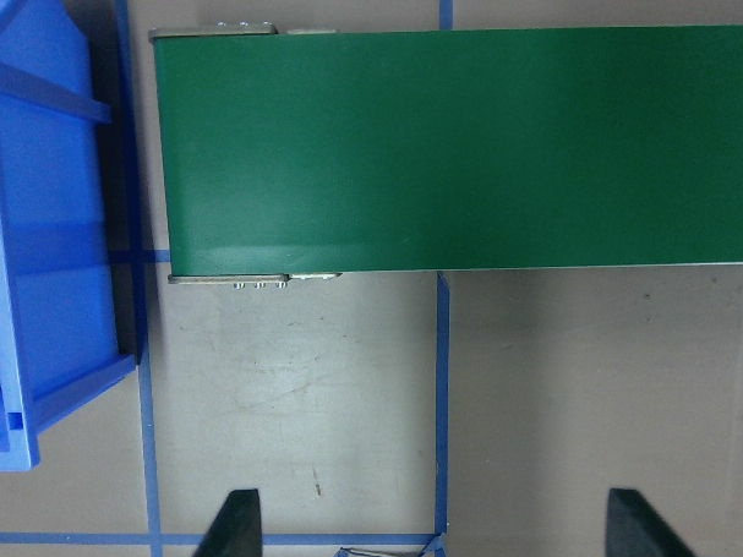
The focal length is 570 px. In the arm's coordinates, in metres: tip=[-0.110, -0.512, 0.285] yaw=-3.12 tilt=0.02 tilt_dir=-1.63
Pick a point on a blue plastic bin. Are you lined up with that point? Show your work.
Blue plastic bin: pixel (61, 360)
Where the gripper would land: (413, 334)
Error right in the image ≈ -0.232 m
Error up in the image ≈ 0.001 m
Image right, in the arm's axes = (cos(yaw), sin(yaw)) = (cos(-3.12), sin(-3.12)) = (-1.000, -0.022)
Image up, in the arm's axes = (-sin(yaw), cos(yaw)) = (0.022, -1.000)
Move = error right × image right + error up × image up = -0.232 × (-1.000, -0.022) + 0.001 × (0.022, -1.000) = (0.232, 0.004) m
Goal = tip + move = (-0.110, -0.512) + (0.232, 0.004) = (0.122, -0.508) m
Length of the move = √(0.232² + 0.004²) = 0.232 m
Lined up (within 0.02 m)? 0.232 ≥ 0.02, so no
